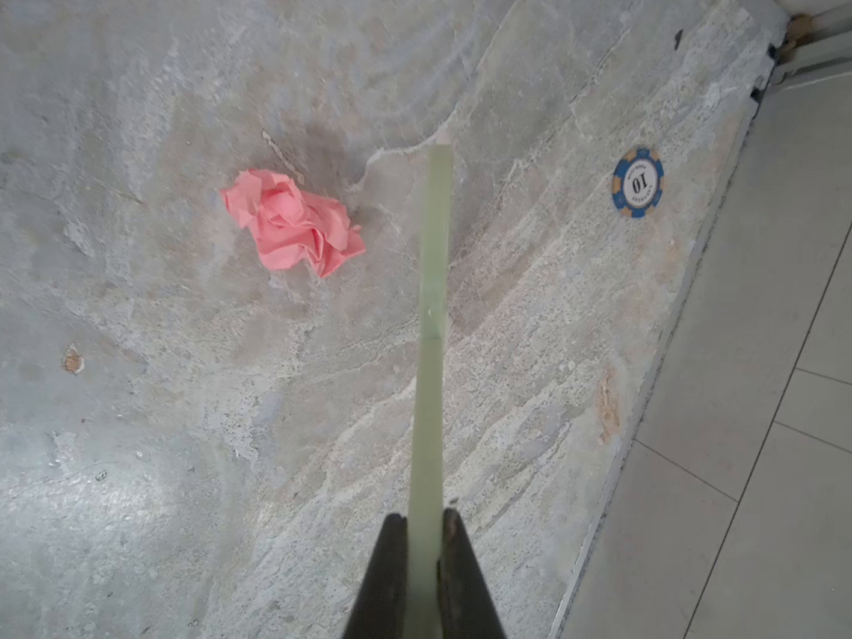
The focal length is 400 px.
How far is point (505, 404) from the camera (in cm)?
26.2
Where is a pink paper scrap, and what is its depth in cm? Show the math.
Location: (292, 222)
Opposite edges: (256, 243), (325, 197)
Size in pixels = √((325 - 256)² + (243 - 197)²) = 83 px
Real size ≈ 3.6 cm
Distance from the camera = focal length · real size / size in pixels = 400 · 3.6 / 83 = 17.3 cm
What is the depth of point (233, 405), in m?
0.207
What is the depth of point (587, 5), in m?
0.230
